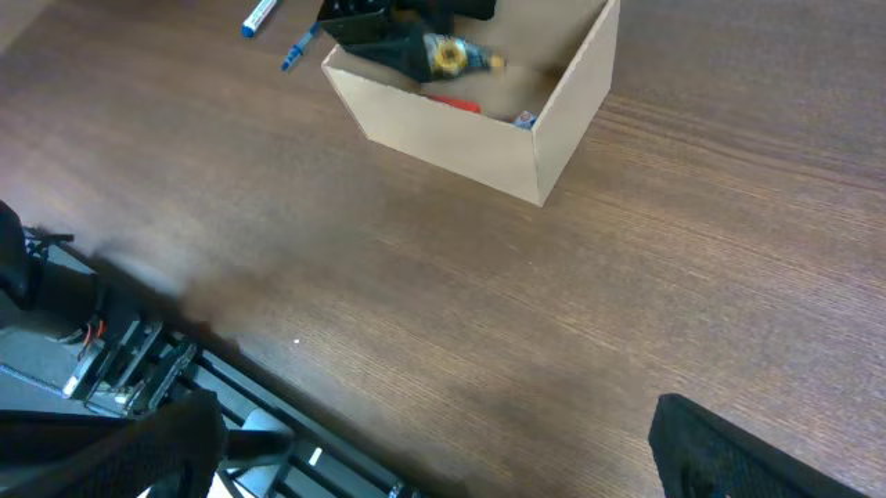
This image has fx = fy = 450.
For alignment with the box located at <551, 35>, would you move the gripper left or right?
It's right for the box located at <551, 35>.

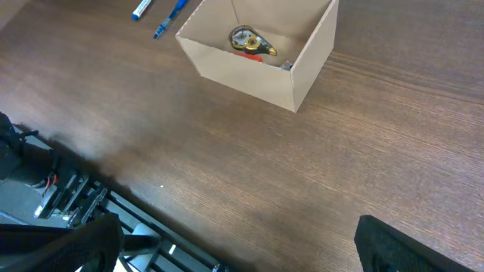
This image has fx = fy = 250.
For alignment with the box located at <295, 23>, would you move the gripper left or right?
It's right for the box located at <295, 23>.

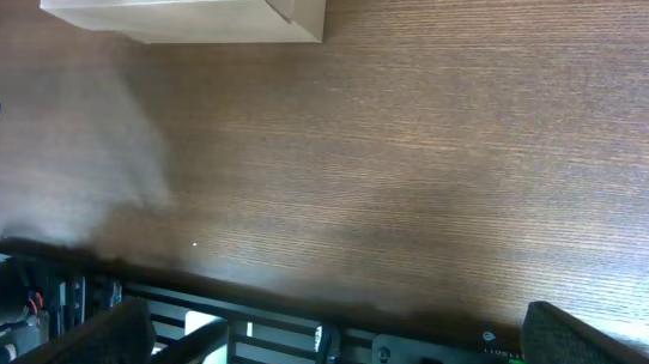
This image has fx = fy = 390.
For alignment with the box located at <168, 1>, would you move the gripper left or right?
It's left for the box located at <168, 1>.

